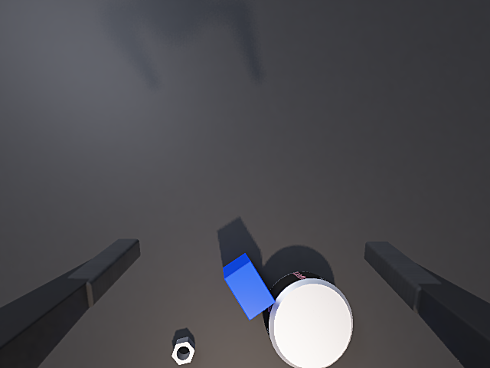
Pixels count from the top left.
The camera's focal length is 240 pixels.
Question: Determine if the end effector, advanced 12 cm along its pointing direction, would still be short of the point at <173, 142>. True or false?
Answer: True

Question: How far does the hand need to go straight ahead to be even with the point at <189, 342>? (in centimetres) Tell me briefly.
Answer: That'd be 10.9 cm.

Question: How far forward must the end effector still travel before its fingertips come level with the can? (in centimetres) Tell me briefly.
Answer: The can: 10.6 cm.

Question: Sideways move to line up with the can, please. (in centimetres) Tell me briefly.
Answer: Roughly 5.5 cm right.

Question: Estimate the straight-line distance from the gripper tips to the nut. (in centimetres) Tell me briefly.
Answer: Roughly 20.9 cm.

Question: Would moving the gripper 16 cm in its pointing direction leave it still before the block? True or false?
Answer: False

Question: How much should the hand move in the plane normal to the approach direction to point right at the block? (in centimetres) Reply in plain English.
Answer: Needs 0.3 cm left and 8.3 cm down to point at the block.

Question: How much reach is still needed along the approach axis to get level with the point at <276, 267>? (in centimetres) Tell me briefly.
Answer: 14.7 cm along the approach axis.

